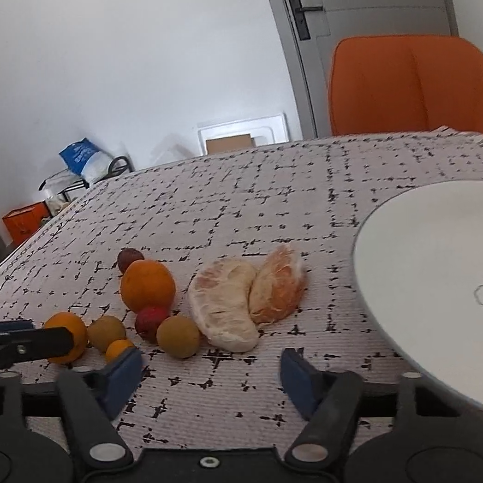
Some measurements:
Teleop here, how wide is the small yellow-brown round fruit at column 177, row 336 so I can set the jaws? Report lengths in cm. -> Looks like 2.7 cm.
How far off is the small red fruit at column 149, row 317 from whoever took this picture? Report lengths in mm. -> 220 mm or so.
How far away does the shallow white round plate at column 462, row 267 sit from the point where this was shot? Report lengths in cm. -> 18.5 cm, roughly.
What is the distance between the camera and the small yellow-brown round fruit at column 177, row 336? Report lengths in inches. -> Estimated at 8.0 in.
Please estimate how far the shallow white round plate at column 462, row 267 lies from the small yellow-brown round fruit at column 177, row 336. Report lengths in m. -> Best guess: 0.193 m.
